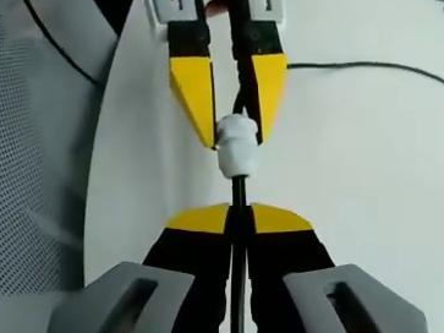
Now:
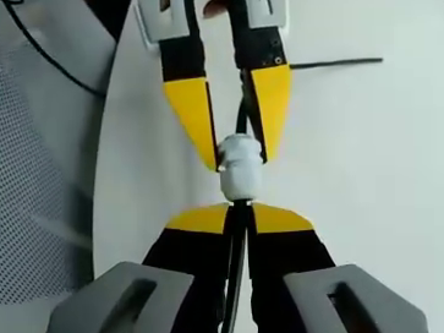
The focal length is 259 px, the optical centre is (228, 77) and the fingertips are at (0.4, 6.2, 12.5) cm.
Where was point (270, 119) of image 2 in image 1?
[267, 102]
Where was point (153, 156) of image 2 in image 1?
[150, 151]
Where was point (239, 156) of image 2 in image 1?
[237, 134]
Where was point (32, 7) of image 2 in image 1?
out of view
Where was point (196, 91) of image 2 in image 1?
[200, 69]
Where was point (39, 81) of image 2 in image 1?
[42, 64]
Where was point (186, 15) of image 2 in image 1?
[195, 2]
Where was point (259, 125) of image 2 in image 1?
[256, 108]
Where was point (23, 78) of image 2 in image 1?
[27, 60]
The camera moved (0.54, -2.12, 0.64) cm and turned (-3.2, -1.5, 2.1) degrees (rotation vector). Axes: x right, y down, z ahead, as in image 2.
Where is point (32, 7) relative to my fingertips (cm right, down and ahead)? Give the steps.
In image 1: out of view, so can't triangulate
Depth ≈ 20.9 cm
Right of the camera ≈ -20.8 cm
Down from the camera ≈ -7.4 cm
Offset = (right, down, depth) − fingertips = (-20.8, -7.4, 20.9) − (0.4, 6.2, 12.5) = (-21.2, -13.6, 8.4) cm
Between the fingers? no
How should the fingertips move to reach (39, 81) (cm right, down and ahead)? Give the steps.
In image 1: (42, 64)
Lens distortion: too large to triangulate
Depth ≈ 20.4 cm
Right of the camera ≈ -18.5 cm
Down from the camera ≈ 0.3 cm
Offset = (right, down, depth) − fingertips = (-18.5, 0.3, 20.4) − (0.4, 6.2, 12.5) = (-18.9, -5.9, 7.9) cm
Between the fingers? no
